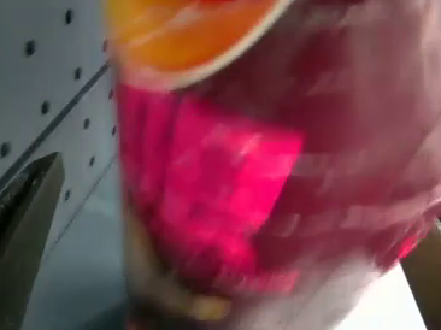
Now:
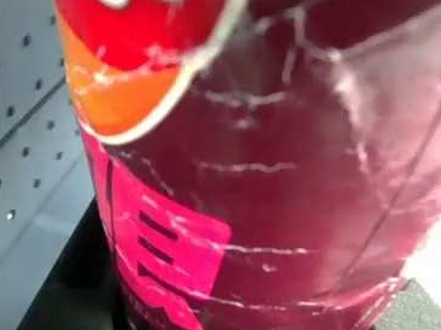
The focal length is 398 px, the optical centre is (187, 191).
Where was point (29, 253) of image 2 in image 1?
[86, 239]
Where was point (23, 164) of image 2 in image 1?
[80, 137]
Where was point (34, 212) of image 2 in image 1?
[87, 193]
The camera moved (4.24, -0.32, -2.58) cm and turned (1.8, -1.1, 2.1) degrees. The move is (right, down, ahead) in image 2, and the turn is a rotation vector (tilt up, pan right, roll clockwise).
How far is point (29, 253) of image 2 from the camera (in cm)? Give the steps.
Same point in image 1: (86, 239)
Lens distortion: small
Corrected for the turn = (86, 239) rotated by (-1.8, 1.1, -2.1) degrees = (96, 255)
Shift in x = 96 - 29 = 67 px
Pixels from centre = 96 - 187 = -91 px
Depth = (focal length * move right - pixels from centre * move ahead) / shift = (398 * 4.24 - (-91) * (-2.58)) / 67 = (1687.52 - 234.78) / 67 = 1452.74 / 67 = 21.7 cm
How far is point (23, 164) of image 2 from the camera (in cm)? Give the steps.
Same point in image 1: (80, 137)
Lens distortion: small
Corrected for the turn = (80, 137) rotated by (-1.8, 1.1, -2.1) degrees = (87, 154)
Shift in x = 87 - 23 = 64 px
Pixels from centre = 87 - 187 = -100 px
Depth = (focal length * move right - pixels from centre * move ahead) / shift = (398 * 4.24 - (-100) * (-2.58)) / 64 = (1687.52 - 258) / 64 = 1429.52 / 64 = 22.3 cm
